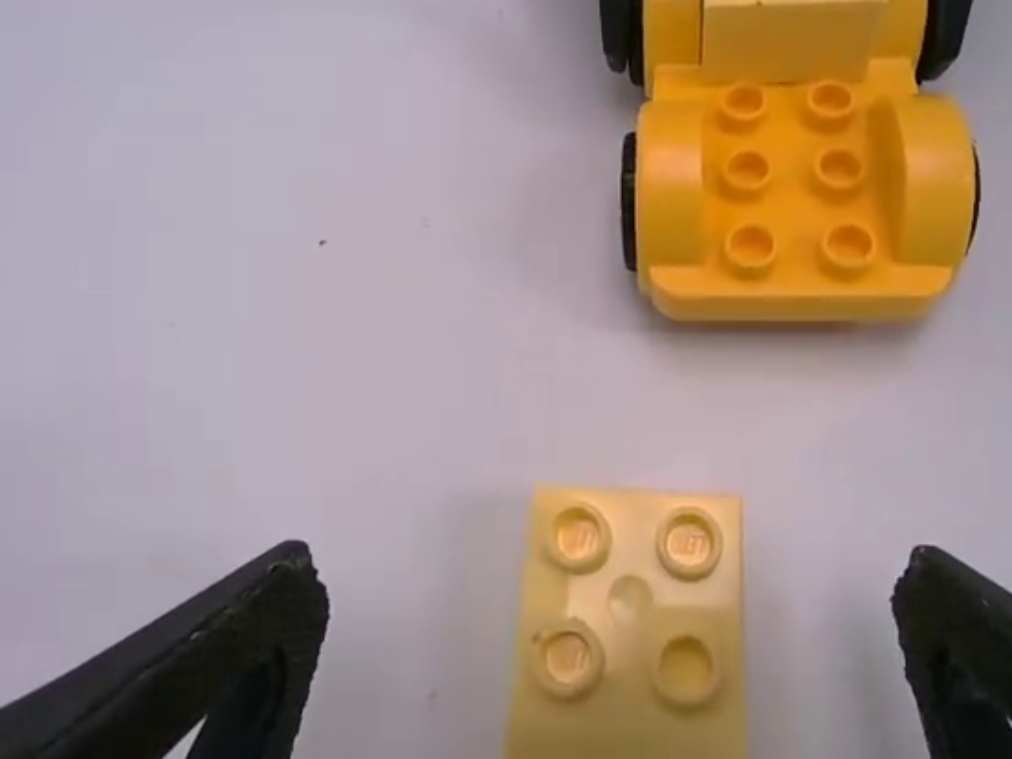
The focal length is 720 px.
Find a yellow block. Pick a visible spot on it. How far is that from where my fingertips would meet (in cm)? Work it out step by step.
Where the fingertips would meet: pixel (606, 585), depth ~ 9.5 cm
Yellow block: pixel (629, 629), depth ~ 9.8 cm
Ahead = object depth - fingertip depth = 9.8 - 9.5 = 0.3 cm
Right of the fingertips ~ 0.3 cm
Down from the fingertips ~ 0.7 cm
Total distance = sqrt(ahead**2 + right**2 + down**2) = sqrt(0.3**2 + 0.3**2 + 0.7**2) = 0.8 cm
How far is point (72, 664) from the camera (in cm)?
12.3
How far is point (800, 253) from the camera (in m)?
0.123
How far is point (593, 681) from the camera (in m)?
0.095
